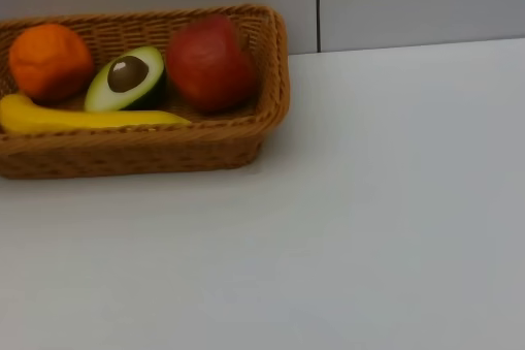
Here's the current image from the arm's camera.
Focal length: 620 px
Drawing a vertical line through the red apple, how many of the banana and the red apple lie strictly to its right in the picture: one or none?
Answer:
none
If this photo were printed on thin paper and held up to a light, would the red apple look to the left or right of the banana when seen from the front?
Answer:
right
